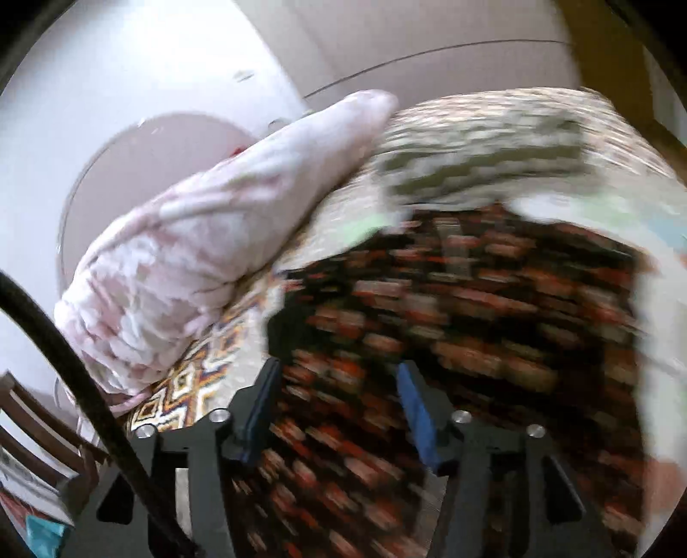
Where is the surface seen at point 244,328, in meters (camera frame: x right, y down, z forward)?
(-0.168, 0.058, 0.454)

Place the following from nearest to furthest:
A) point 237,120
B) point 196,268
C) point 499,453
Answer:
point 499,453
point 196,268
point 237,120

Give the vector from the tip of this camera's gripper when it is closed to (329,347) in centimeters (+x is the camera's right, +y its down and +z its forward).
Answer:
(-1.1, 2.2, 17.2)

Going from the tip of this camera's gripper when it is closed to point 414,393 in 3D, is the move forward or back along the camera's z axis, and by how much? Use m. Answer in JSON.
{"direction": "back", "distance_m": 0.039}

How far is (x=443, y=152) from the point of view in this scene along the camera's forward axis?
1.190ft

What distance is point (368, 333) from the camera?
0.28 metres

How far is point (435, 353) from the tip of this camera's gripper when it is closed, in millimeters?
137

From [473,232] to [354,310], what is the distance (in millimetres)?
188

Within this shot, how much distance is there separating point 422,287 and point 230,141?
5.316ft

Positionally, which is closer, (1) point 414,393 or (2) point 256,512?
(1) point 414,393

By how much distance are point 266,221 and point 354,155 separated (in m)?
0.35

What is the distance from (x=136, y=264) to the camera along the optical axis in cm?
38.9

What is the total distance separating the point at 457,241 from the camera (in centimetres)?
30.9

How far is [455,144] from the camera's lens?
363 millimetres

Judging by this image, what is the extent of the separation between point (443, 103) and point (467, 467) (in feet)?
4.01

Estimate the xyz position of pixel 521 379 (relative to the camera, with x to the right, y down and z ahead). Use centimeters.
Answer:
(15.2, 6.9, 17.2)

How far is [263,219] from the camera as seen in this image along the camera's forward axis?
49.1 cm

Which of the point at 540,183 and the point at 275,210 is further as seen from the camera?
the point at 275,210

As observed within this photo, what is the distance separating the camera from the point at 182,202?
1.333 ft

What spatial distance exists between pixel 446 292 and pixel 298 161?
0.44m

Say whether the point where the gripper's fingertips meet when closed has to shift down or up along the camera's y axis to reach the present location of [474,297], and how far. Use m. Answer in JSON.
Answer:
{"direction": "up", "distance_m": 0.035}

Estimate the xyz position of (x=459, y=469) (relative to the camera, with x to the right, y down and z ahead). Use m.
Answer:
(0.031, 0.045, 0.052)

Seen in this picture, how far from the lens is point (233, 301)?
544 mm

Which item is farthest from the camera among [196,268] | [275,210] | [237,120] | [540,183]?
[237,120]

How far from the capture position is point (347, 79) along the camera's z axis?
148.1 cm

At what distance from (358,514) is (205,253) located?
1.510 feet
